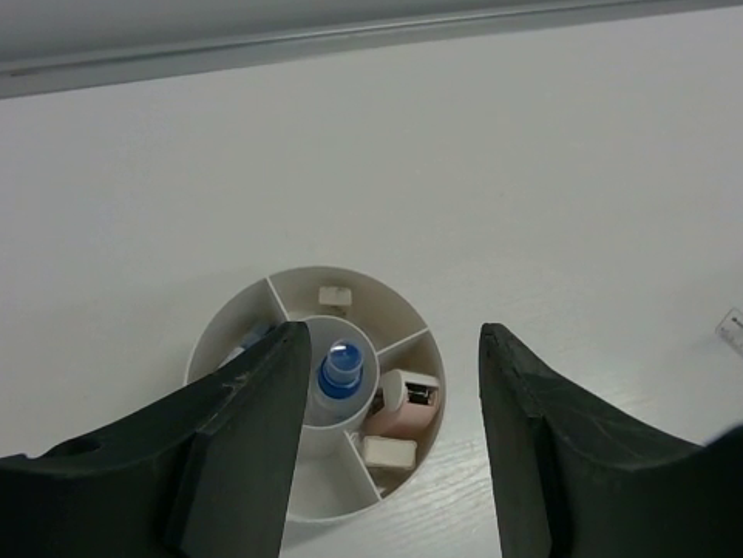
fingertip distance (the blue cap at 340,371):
148 millimeters
